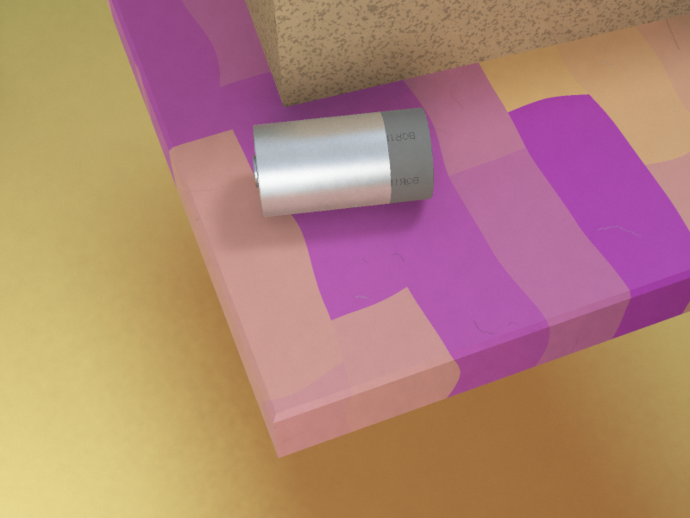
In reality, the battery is 3.2 cm wide.
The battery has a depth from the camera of 37.2 cm.
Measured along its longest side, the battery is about 6.2 cm.
